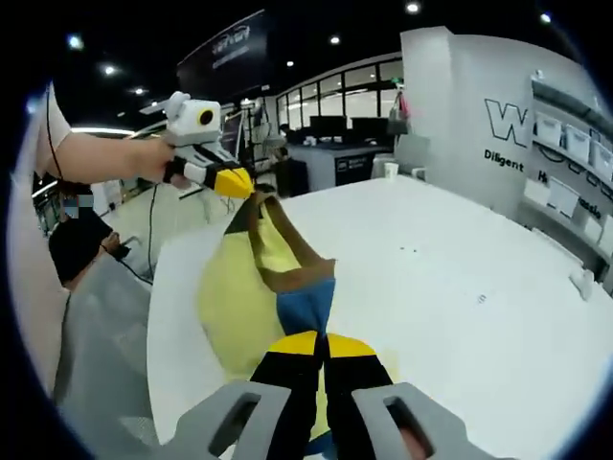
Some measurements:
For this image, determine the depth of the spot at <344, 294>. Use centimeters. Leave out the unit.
35

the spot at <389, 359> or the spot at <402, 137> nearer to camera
spot at <389, 359>

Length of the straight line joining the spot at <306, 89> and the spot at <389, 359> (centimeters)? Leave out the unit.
618

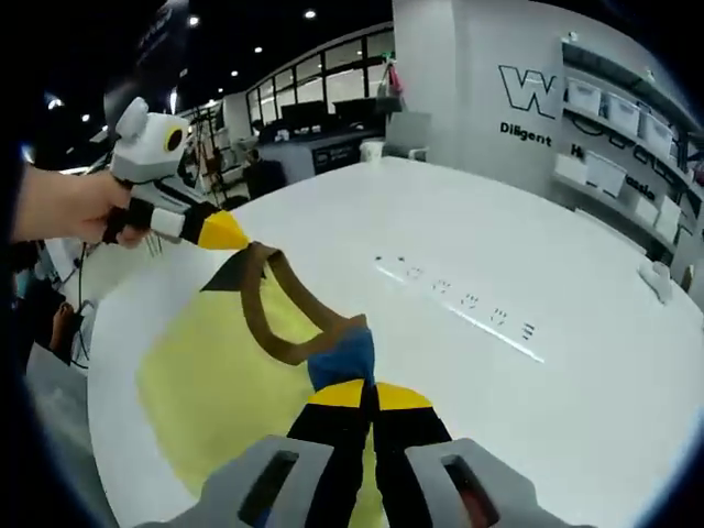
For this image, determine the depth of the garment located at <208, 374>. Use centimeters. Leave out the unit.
20

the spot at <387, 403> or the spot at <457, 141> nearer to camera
spot at <387, 403>

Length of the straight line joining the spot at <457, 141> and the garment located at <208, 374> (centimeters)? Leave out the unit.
243

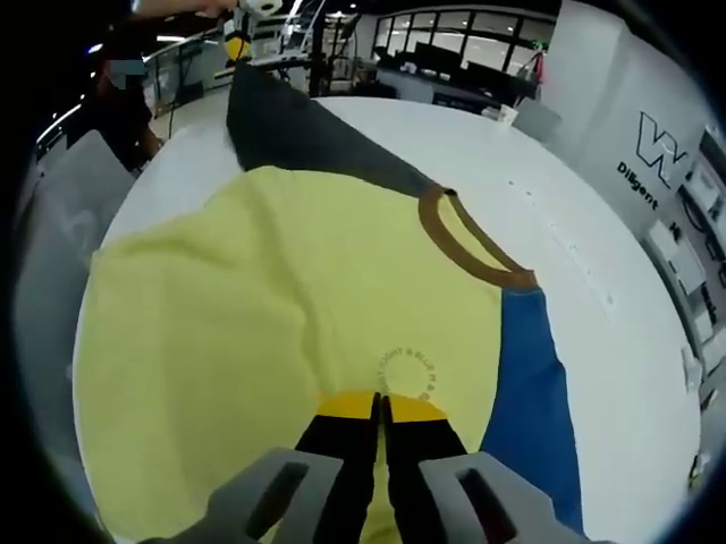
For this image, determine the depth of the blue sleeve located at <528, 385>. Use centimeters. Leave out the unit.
13

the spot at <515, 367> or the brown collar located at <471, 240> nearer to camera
spot at <515, 367>

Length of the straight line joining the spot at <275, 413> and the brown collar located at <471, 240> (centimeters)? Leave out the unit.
20

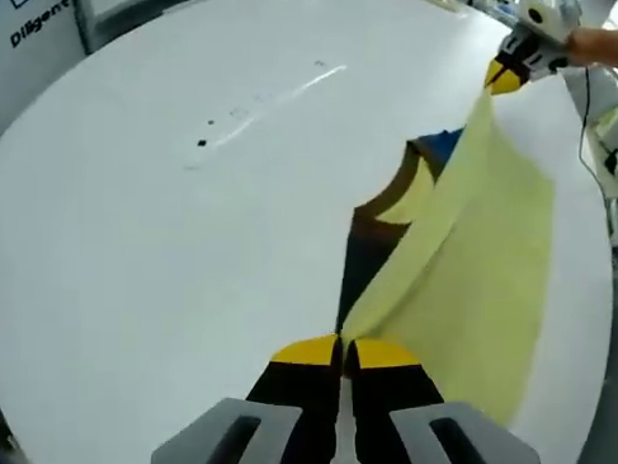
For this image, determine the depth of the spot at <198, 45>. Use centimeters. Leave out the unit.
38

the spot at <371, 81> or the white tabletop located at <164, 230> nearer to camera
white tabletop located at <164, 230>

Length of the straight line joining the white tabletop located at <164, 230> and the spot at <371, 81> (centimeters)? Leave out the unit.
33

